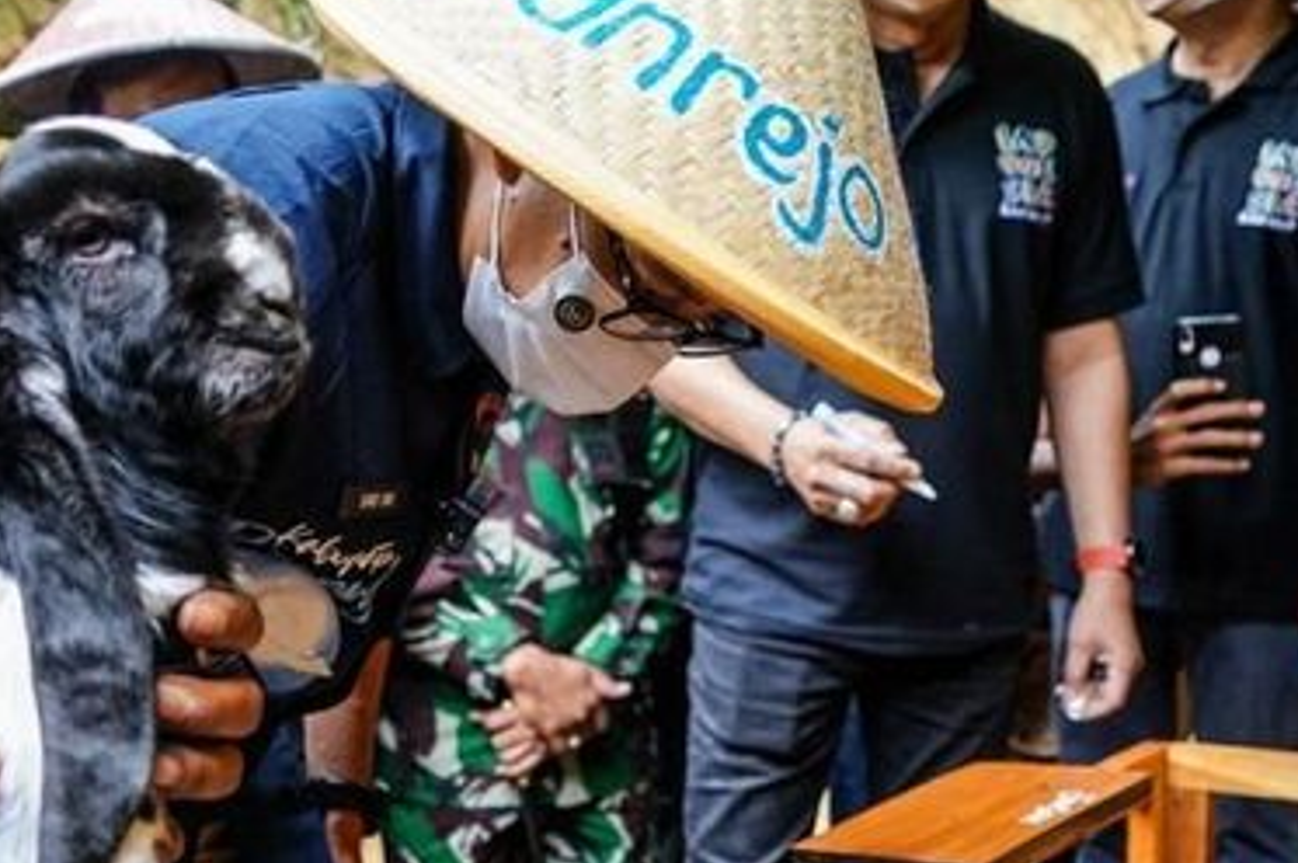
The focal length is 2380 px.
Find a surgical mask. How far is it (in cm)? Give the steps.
Pixel: (558, 332)
Edges: (475, 262), (631, 394)
Span in the image = sqrt((631 - 475)^2 + (394 - 262)^2) = 204 px
Actual span ≈ 12.9 cm
Distance = focal length * actual span / span in the image = 2380 * 12.9 / 204 = 150.5 cm
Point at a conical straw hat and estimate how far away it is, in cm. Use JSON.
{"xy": [683, 109], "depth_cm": 129.2}
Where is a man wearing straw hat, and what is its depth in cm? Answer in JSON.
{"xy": [471, 294], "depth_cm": 150.6}
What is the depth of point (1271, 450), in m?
2.72
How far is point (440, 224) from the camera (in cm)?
149.4
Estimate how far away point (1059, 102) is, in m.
2.30
